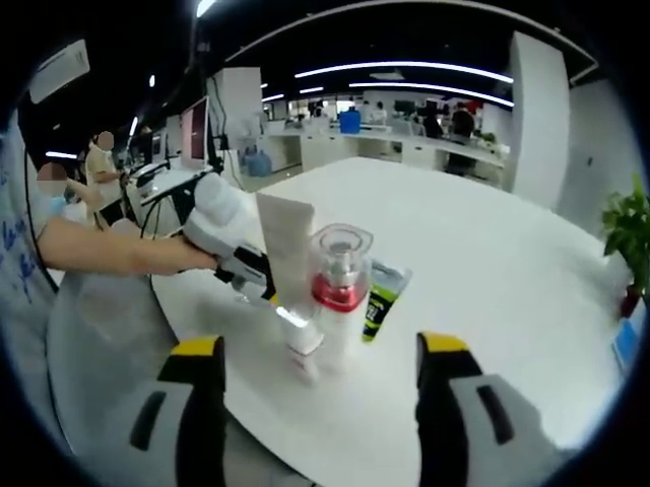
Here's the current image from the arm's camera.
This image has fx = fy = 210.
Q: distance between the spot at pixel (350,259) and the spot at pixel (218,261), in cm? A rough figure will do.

15 centimeters.

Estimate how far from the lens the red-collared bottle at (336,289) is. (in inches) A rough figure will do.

6 inches.

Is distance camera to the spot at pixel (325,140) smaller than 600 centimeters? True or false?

True.

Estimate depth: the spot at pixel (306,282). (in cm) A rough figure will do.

17 centimeters.

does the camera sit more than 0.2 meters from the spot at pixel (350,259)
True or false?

False.

